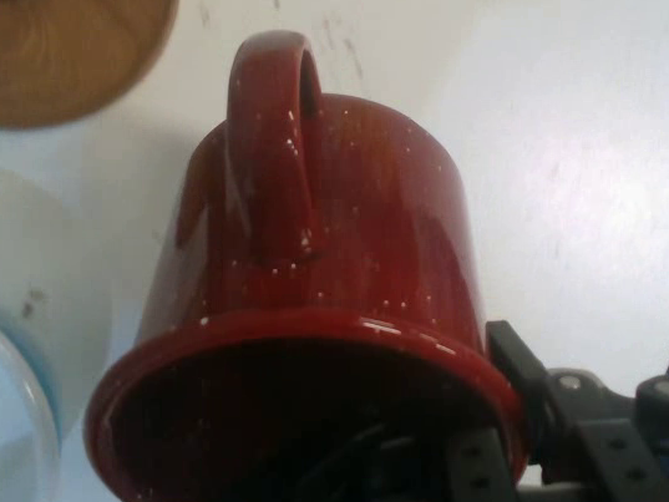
<question>Could you work out the distance between point (598, 146) and point (192, 31) in cm?</question>
<answer>20.0</answer>
<question>Could you work out the distance between point (107, 330) and point (520, 178) in cm?</question>
<answer>21.2</answer>
<question>Could you work out the distance between point (65, 353) and point (15, 432) in cm?</question>
<answer>4.3</answer>
<question>Depth of point (15, 432) from the viewer in cm?</question>
<answer>36.3</answer>
<question>depth of point (65, 353)
Answer in cm.</question>
<answer>36.8</answer>
